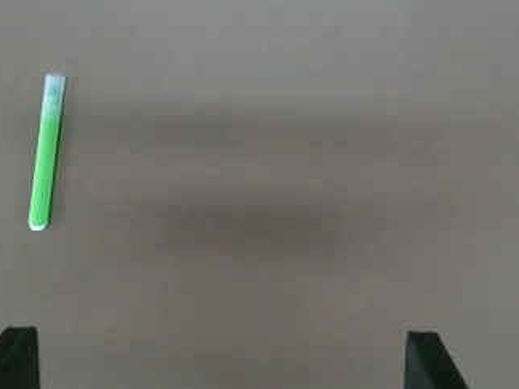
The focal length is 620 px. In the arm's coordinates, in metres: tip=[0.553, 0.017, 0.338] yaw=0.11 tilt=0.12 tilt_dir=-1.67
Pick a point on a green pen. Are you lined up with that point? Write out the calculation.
Green pen: at (42, 186)
Going straight down, the gripper lands at: (260, 98)
Offset right in the picture ≈ -0.183 m
Offset up in the picture ≈ -0.071 m
Picture right, in the arm's axes = (cos(yaw), sin(yaw)) = (cos(0.11), sin(0.11)) = (0.994, 0.110)
Picture up, in the arm's axes = (-sin(yaw), cos(yaw)) = (-0.110, 0.994)
Move = offset right × picture right + offset up × picture up = -0.183 × (0.994, 0.110) + (-0.071) × (-0.110, 0.994) = (-0.174, -0.091) m
Goal = tip + move = (0.553, 0.017) + (-0.174, -0.091) = (0.379, -0.074) m
Distance to move = √((-0.174)² + (-0.091)²) = 0.196 m
Lined up (within 0.02 m)? 0.196 ≥ 0.02, so no
